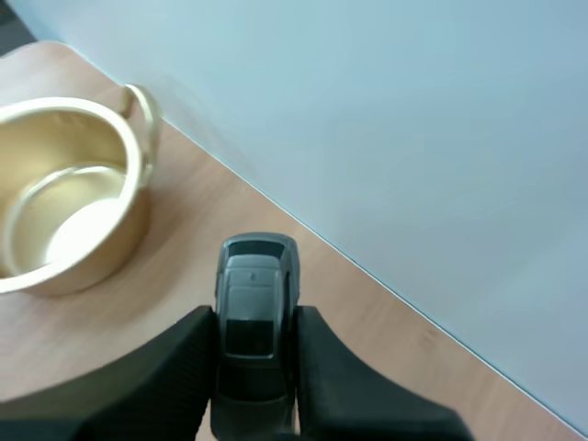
the point at (x=317, y=122) depth from viewpoint: 18.6 centimetres
farther from camera (the point at (x=74, y=292) vs the car at (x=254, y=312)): the point at (x=74, y=292)
camera-nearest of the point at (x=470, y=244) and the point at (x=240, y=169): the point at (x=470, y=244)
the point at (x=341, y=328) depth: 26.5 centimetres
spatial distance the car at (x=254, y=312) to the point at (x=145, y=337): 20.3 centimetres
sensor-to-point at (x=145, y=337) distance: 26.6 centimetres
the point at (x=403, y=161) distance from lens: 15.9 centimetres
